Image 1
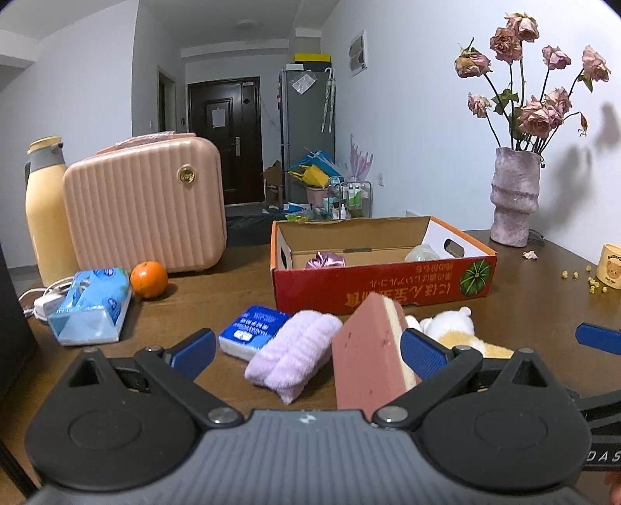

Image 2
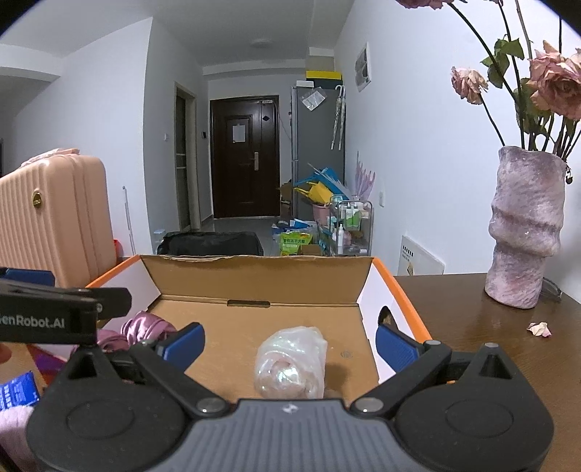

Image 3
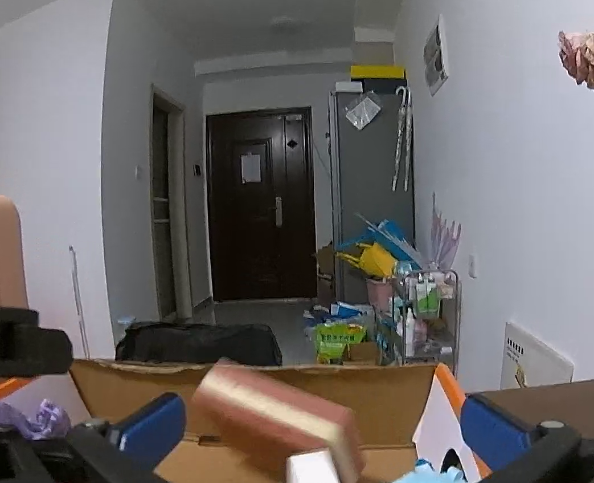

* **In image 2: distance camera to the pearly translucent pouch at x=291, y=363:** 175 mm
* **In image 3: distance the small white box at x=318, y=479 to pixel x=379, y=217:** 2734 mm
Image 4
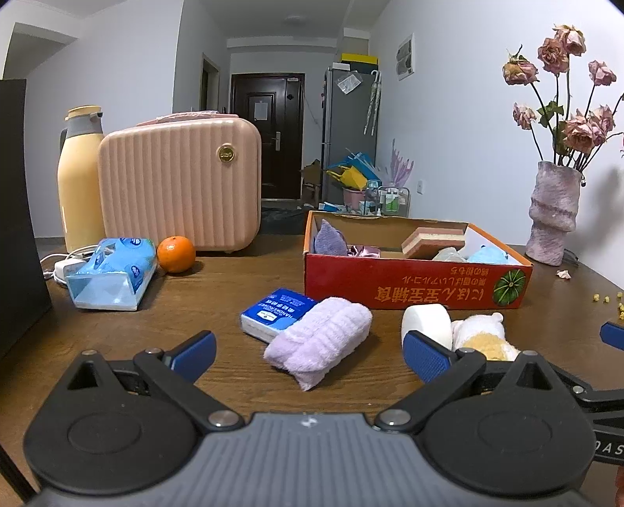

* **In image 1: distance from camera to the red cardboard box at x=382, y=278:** 356 mm
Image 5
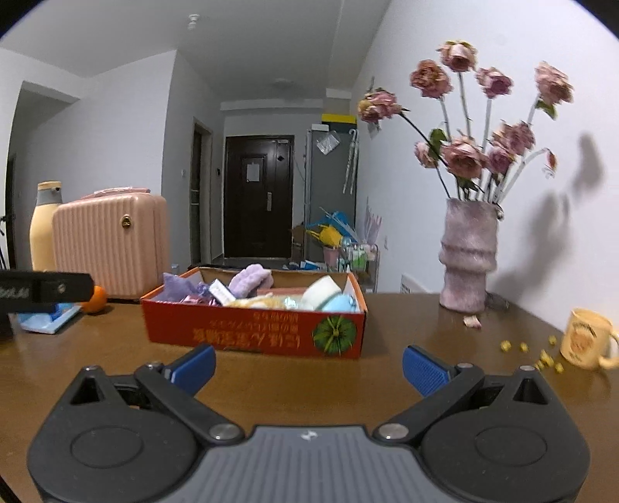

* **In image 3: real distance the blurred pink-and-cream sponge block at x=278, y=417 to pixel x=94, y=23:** 3083 mm
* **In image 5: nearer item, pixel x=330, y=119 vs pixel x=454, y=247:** Pixel x=454, y=247
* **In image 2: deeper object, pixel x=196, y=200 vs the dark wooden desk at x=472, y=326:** Pixel x=196, y=200
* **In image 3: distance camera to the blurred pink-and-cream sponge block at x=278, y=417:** 228 mm
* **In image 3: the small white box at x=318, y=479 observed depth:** 191 mm
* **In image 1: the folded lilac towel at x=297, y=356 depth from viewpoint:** 249 mm
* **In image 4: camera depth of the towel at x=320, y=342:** 239 mm
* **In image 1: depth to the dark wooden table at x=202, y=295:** 430 mm
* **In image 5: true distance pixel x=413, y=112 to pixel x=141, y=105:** 2670 mm
